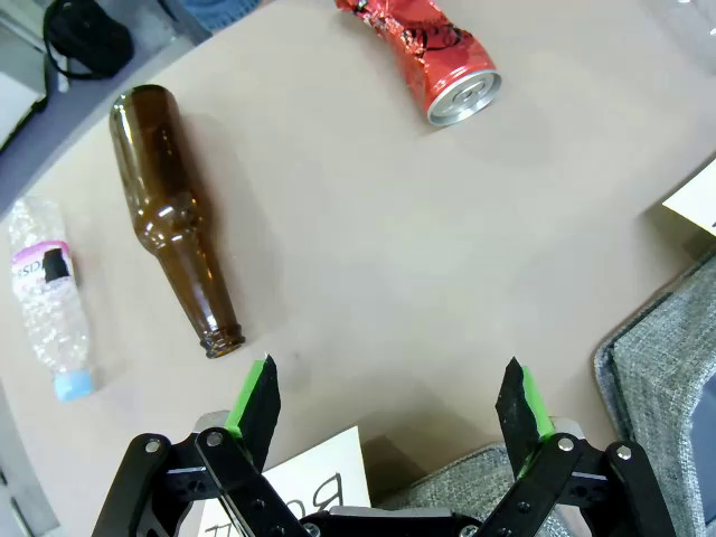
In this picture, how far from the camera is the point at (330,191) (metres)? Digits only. 0.255
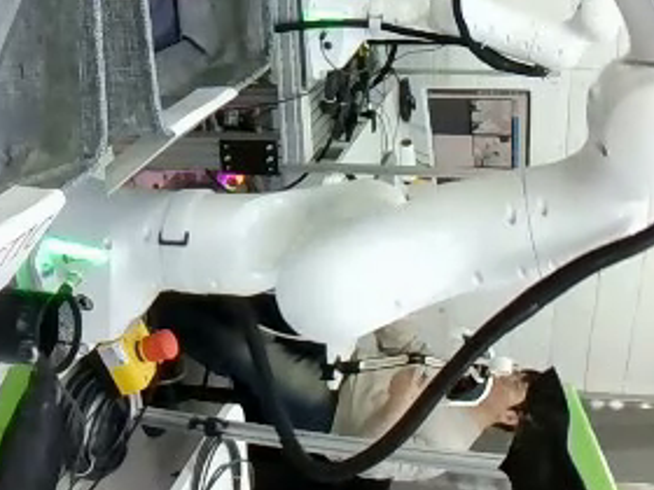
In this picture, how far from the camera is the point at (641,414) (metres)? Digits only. 3.834
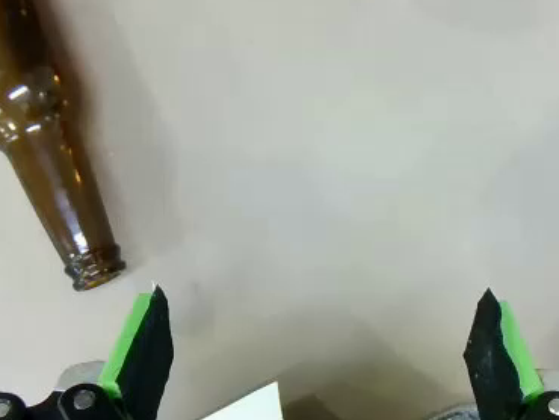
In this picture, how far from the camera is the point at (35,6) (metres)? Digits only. 0.239
